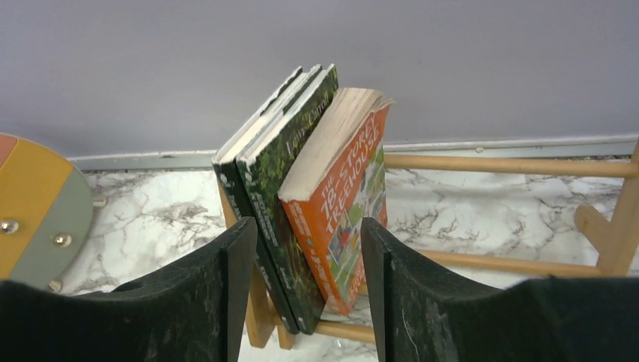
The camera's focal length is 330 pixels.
the green book near (x=264, y=161) side-to-side offset	Left 1.1 inches.
depth at the green book near (x=264, y=161)	8.0 inches.
